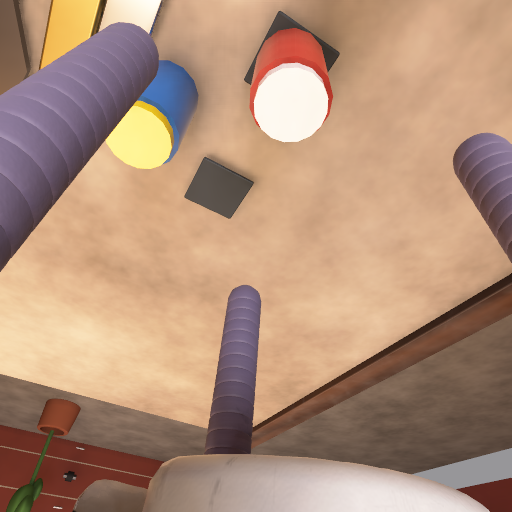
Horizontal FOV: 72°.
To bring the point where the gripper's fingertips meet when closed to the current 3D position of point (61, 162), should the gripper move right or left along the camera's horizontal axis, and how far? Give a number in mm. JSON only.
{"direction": "left", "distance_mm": 43}

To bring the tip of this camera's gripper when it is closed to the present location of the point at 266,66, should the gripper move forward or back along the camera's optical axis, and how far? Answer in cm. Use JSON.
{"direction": "forward", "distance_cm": 3.6}

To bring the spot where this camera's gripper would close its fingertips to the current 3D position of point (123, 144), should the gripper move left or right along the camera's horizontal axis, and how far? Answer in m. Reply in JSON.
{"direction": "left", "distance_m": 0.087}

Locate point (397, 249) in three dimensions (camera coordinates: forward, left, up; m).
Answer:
(0.334, -0.134, 0.006)

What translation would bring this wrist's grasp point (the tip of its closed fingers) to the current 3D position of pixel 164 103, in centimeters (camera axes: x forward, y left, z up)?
(5.7, 6.2, 5.6)

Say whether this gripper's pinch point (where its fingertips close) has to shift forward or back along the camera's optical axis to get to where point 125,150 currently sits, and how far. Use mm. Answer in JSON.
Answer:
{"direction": "forward", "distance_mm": 66}

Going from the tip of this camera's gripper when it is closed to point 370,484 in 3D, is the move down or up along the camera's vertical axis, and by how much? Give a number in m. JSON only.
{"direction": "down", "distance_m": 0.053}

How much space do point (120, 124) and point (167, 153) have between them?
1.12 inches

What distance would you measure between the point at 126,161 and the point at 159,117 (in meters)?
0.036

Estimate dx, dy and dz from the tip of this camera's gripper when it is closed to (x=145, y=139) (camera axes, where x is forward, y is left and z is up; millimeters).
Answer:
(60, 73, 37)

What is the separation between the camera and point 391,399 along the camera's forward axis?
8.747ft

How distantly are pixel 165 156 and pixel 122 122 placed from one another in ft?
0.092

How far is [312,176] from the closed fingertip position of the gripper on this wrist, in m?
0.155

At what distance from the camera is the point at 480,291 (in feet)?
1.204

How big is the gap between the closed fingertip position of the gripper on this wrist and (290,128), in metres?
0.064

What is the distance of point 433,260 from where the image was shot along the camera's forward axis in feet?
1.118

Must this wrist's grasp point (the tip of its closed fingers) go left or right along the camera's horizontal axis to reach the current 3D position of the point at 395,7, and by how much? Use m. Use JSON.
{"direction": "right", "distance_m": 0.069}

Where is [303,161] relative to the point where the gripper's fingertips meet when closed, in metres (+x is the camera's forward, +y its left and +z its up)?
(0.138, -0.026, 0.046)

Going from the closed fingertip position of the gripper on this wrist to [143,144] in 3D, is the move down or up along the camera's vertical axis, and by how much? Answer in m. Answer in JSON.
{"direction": "up", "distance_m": 0.035}

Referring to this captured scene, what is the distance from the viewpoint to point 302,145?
26.7 centimetres
